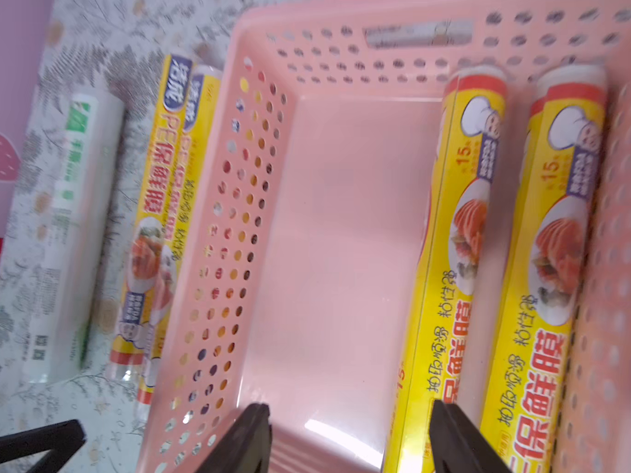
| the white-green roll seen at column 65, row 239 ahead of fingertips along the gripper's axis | 23.4 centimetres |
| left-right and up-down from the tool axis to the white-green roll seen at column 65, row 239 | left: 30.4 centimetres and down: 5.1 centimetres |
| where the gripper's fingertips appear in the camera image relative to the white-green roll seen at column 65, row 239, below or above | below |
